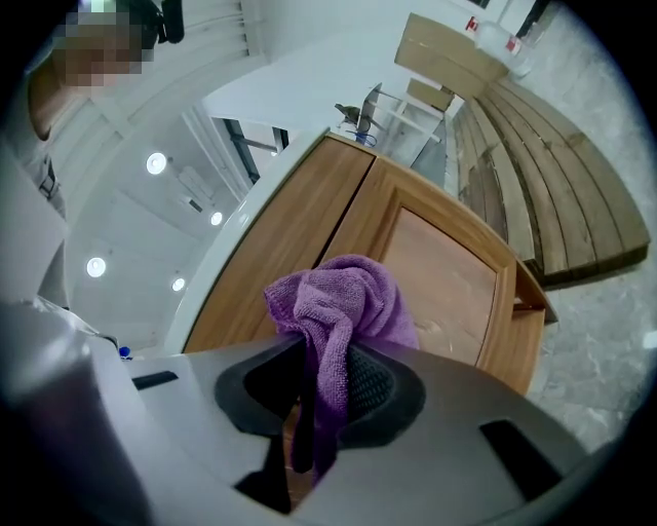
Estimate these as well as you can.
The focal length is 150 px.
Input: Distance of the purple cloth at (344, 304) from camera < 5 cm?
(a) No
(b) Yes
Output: a
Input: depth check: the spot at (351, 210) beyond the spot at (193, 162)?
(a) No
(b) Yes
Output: a
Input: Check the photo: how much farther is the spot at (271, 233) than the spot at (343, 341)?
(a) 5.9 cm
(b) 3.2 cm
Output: a
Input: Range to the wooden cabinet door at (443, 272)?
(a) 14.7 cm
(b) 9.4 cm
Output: a
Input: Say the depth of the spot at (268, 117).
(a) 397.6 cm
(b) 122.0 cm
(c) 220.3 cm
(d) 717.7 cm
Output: c
